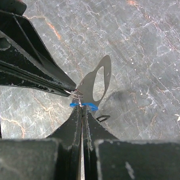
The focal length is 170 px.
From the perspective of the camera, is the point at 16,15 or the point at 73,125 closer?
the point at 73,125

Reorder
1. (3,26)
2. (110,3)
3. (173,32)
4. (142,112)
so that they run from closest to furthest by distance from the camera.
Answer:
(3,26) < (142,112) < (173,32) < (110,3)

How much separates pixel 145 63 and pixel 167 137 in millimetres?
134

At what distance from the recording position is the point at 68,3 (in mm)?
389

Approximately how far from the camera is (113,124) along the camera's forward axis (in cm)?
30.7

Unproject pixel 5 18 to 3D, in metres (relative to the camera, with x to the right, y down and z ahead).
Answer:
(-0.063, -0.053, 0.126)

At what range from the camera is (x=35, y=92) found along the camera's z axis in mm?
351

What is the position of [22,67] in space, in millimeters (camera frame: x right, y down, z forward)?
(-47, -16, 120)

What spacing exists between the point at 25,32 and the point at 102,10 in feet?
0.851

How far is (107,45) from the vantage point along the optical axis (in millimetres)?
345

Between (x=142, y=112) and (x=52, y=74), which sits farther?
(x=142, y=112)

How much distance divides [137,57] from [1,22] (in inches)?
10.12

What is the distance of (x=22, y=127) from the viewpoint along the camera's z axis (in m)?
0.338

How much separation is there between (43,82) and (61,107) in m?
0.200

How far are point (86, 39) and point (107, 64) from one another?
0.073 m

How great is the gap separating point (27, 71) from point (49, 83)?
2.3 centimetres

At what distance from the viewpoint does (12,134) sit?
339 mm

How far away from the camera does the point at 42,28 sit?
38.6cm

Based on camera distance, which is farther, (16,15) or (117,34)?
(117,34)

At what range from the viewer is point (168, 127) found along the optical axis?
0.290 meters

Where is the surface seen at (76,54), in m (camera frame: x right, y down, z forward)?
(-0.027, -0.073, 0.354)

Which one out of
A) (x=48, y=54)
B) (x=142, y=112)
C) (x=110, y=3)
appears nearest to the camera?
(x=48, y=54)

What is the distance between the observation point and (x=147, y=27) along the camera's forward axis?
339 millimetres
